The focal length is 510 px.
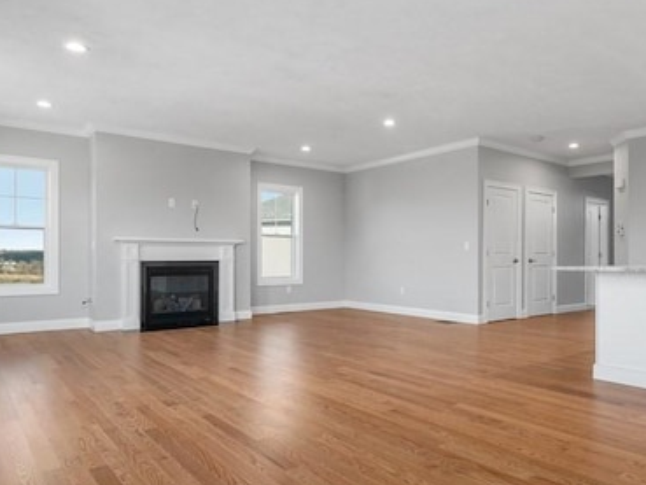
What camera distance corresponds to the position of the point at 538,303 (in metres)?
8.17

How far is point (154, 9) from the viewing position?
3.85 m

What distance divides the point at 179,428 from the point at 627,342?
323 centimetres

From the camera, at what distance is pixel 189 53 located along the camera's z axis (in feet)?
15.2

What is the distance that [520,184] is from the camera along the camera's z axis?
7.96m

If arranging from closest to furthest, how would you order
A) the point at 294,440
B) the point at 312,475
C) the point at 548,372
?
the point at 312,475
the point at 294,440
the point at 548,372

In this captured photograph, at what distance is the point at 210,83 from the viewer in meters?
5.39

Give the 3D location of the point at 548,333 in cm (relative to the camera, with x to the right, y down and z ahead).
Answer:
(295, 119, 623)

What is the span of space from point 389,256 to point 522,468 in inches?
264

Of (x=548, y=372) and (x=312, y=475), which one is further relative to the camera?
(x=548, y=372)

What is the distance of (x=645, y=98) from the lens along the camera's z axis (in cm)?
515

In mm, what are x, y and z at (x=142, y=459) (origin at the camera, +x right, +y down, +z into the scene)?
(-863, 1074, 2639)

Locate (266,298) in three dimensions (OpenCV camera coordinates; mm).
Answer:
(-903, 989, 9087)

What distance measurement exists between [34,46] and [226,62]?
149cm

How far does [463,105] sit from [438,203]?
2391 millimetres

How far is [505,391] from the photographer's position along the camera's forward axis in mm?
3583

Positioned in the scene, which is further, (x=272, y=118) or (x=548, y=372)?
(x=272, y=118)

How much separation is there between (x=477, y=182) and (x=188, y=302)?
15.0ft

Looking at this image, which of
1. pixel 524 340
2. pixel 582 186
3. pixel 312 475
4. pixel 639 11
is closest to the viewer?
pixel 312 475

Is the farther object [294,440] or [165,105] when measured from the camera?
[165,105]

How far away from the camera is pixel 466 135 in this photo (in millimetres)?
7228

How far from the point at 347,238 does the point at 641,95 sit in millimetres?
5799

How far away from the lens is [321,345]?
18.7ft
